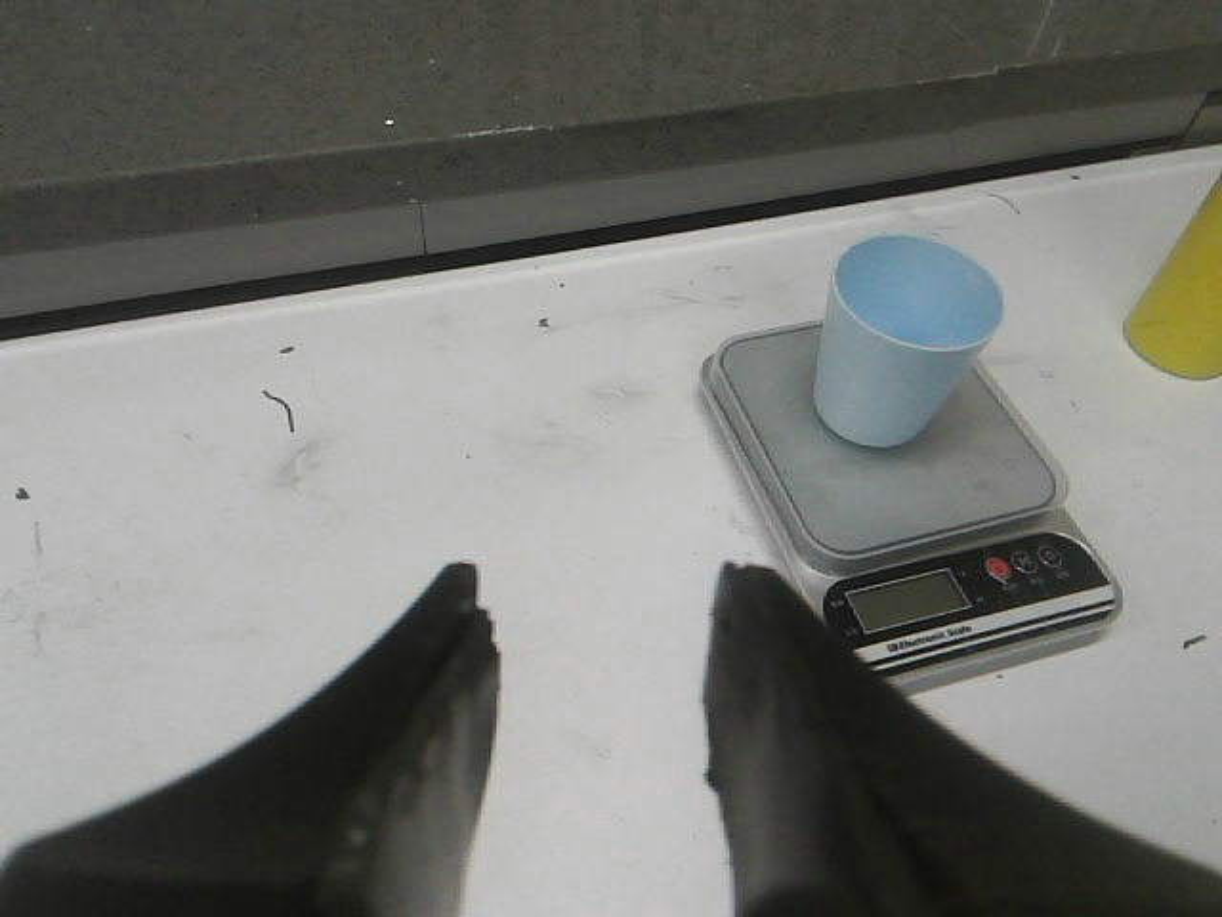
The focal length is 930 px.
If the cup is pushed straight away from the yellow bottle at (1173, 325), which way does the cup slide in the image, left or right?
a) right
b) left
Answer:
b
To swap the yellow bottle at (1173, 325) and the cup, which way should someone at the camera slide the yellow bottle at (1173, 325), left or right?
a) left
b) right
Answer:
a
